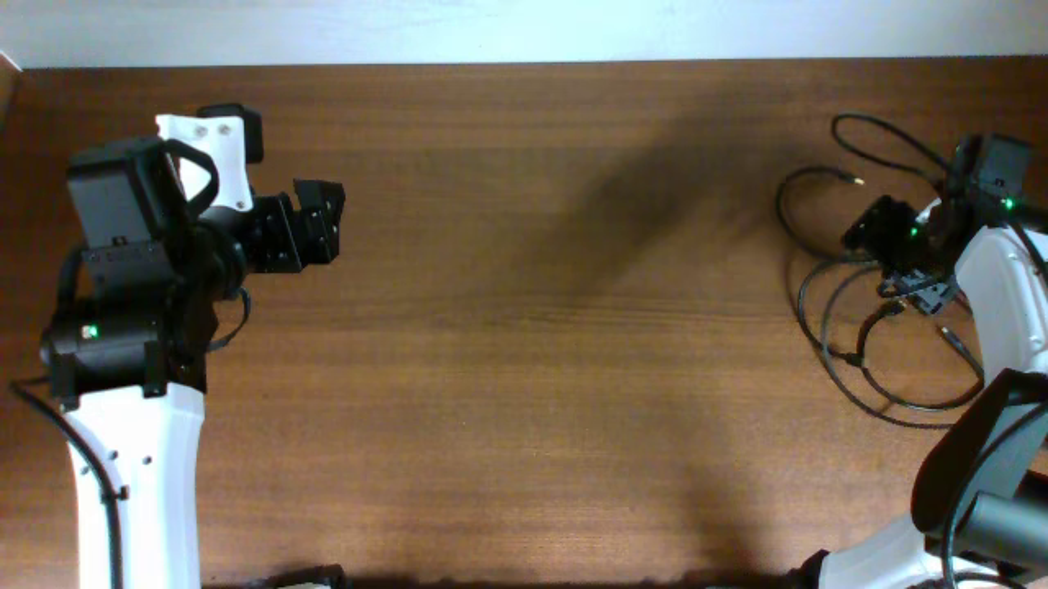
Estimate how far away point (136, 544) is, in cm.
39.8
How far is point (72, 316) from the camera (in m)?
0.432
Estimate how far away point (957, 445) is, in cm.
48.7
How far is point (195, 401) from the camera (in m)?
0.450
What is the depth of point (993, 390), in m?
0.465
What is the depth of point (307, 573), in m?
0.706
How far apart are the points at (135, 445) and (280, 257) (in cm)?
21.0
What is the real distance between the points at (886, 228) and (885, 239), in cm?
1.2
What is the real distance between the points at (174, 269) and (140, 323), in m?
0.054
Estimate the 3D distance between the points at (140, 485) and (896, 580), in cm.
53.0
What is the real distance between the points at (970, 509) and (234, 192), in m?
0.561
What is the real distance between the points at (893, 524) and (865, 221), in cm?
34.6
